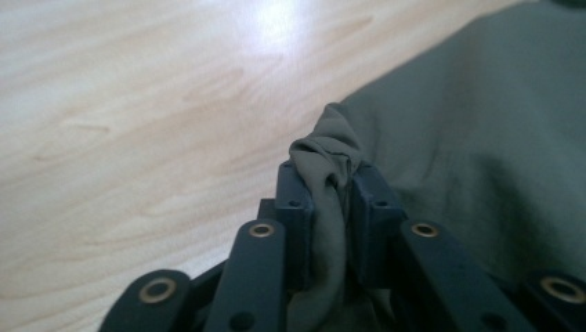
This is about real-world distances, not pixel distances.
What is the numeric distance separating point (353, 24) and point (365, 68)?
0.137 feet

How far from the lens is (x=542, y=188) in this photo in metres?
0.109

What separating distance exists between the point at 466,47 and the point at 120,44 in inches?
8.16

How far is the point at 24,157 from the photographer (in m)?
0.132

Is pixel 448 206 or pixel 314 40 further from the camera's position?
pixel 314 40

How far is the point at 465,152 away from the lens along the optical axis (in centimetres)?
13.1

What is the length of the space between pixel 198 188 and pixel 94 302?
5.4cm

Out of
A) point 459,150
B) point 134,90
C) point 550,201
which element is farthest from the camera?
point 134,90

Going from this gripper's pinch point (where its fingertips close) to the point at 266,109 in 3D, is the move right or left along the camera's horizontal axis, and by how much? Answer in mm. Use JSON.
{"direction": "left", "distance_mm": 24}

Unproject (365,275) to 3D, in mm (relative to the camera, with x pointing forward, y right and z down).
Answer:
(79, 19, 29)

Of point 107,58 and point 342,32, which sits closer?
point 107,58

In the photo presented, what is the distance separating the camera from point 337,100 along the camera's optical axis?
0.529ft

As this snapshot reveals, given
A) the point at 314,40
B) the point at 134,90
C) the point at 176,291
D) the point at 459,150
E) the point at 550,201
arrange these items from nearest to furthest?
the point at 176,291 → the point at 550,201 → the point at 459,150 → the point at 134,90 → the point at 314,40

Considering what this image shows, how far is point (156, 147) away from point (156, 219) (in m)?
0.036

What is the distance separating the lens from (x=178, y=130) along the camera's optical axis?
145 millimetres

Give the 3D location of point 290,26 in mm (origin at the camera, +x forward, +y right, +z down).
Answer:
(190, -2, -88)

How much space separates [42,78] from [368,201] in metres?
0.179

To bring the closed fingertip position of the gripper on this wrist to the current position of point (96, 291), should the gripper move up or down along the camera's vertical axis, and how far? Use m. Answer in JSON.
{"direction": "down", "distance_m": 0.038}

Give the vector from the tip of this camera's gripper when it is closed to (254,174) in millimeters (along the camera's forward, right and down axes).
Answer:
(22, -27, -3)

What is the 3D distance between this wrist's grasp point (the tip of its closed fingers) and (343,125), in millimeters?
29

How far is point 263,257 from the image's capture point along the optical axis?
62mm

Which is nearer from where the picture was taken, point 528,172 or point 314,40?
point 528,172

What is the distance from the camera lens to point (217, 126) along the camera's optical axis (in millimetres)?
147

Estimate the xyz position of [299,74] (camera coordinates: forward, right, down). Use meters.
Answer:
(0.169, 0.003, -0.052)

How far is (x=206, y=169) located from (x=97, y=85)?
80mm

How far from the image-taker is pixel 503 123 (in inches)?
5.66

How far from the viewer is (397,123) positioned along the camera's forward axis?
145mm
